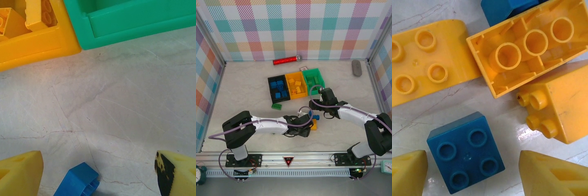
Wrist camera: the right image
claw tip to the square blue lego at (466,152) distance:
14 millimeters
